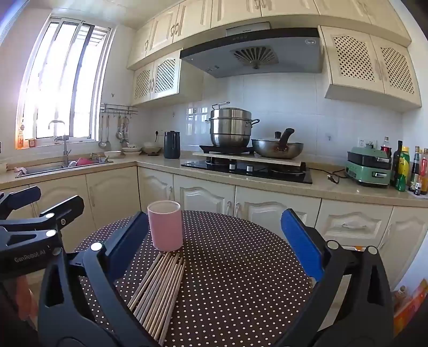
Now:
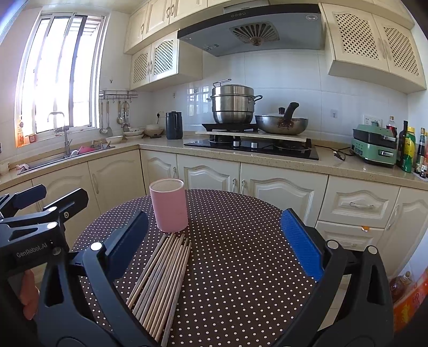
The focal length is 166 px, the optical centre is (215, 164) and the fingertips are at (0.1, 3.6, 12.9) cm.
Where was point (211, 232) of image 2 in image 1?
[205, 253]
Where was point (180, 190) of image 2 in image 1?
[176, 212]
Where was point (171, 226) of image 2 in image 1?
[166, 246]
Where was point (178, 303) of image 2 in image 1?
[172, 317]
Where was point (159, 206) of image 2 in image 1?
[155, 226]
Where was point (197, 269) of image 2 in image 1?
[191, 287]
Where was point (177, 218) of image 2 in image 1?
[173, 238]
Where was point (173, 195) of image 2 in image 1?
[169, 217]
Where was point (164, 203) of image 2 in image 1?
[161, 224]
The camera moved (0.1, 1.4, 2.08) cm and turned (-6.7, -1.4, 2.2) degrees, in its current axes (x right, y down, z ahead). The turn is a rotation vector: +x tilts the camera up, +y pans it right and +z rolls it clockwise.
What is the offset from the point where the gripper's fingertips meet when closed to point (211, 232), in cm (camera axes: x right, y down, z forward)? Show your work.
Match in image 1: (205, 253)
Lens distortion: too large to triangulate
Depth by eye ≈ 36.5 cm
Right of the camera ≈ -0.9 cm
Down from the camera ≈ 15.9 cm
Offset = (right, down, depth) − fingertips = (-0.9, 15.9, 36.5) − (0.1, 3.6, 12.9) = (-1.0, 12.3, 23.6) cm
Would closing now pinch that exact spot? no
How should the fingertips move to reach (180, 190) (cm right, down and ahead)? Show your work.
Match in image 1: (176, 212)
Lens distortion: small
Corrected for the turn = (176, 212) rotated by (6.7, 1.4, -2.2) degrees = (183, 193)
Disparity in x = 183 − 180 = 3 px, too small to triangulate
Depth by eye ≈ 34.7 cm
Right of the camera ≈ -7.6 cm
Down from the camera ≈ 5.6 cm
Offset = (right, down, depth) − fingertips = (-7.6, 5.6, 34.7) − (0.1, 3.6, 12.9) = (-7.7, 2.0, 21.8) cm
Would closing now pinch that exact spot? no
